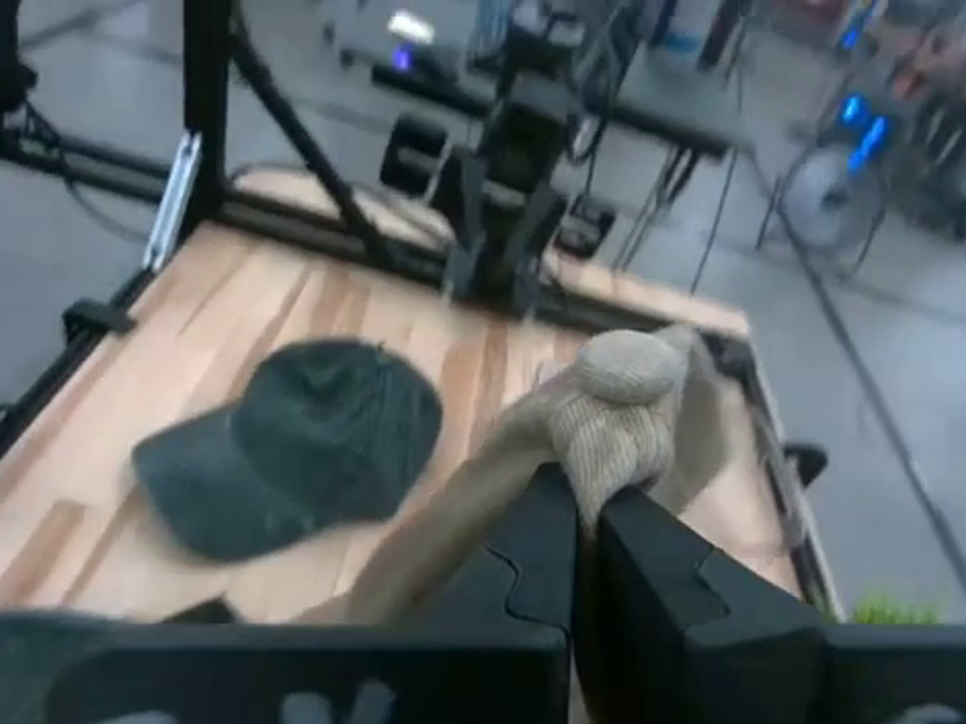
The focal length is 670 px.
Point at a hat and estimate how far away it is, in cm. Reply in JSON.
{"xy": [294, 462], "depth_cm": 52.2}
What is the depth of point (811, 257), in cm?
348.5
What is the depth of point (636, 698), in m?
0.074
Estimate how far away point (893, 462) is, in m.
2.385
